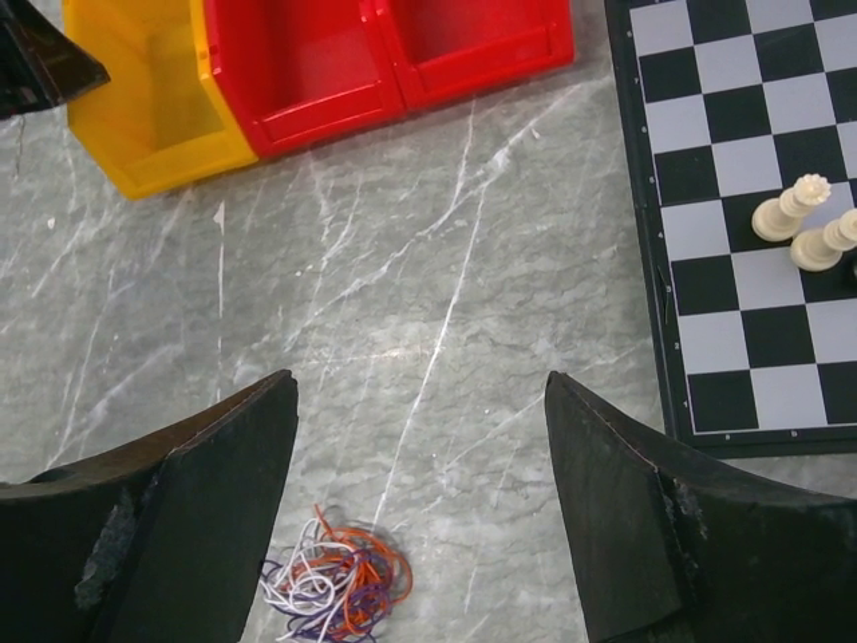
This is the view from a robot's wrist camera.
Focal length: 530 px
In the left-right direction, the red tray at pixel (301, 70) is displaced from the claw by 11.1 centimeters to the left.
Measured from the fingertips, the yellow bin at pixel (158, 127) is 43.5 centimeters away.
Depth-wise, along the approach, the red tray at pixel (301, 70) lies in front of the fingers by 35.3 centimeters.
